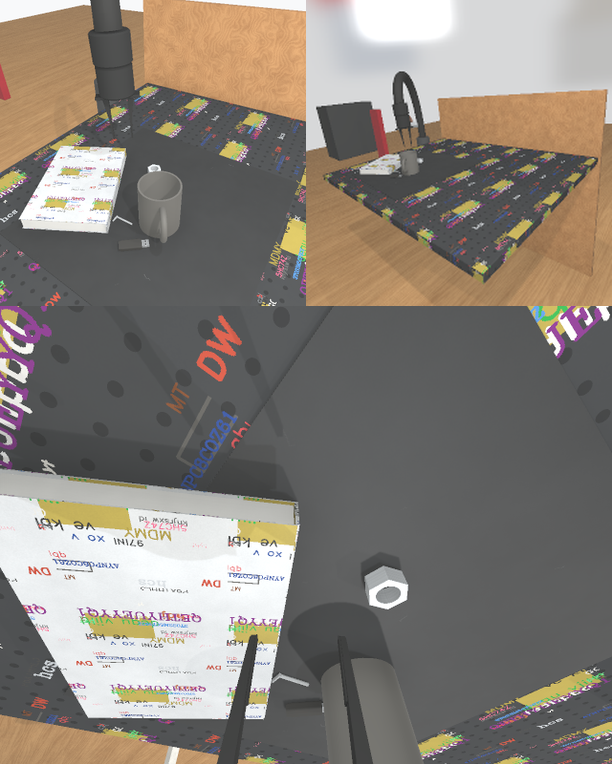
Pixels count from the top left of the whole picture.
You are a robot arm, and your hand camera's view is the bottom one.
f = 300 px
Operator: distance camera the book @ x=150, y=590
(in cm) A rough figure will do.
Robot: ~17 centimeters
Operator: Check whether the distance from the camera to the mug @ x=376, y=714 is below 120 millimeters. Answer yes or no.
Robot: No
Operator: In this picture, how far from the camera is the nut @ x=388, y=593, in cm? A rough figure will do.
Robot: ~21 centimeters
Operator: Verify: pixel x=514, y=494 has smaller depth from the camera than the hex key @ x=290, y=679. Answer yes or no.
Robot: Yes
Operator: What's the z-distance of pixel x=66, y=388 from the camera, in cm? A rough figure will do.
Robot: ~13 centimeters
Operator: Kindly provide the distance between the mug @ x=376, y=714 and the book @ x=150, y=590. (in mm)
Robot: ~190 millimeters
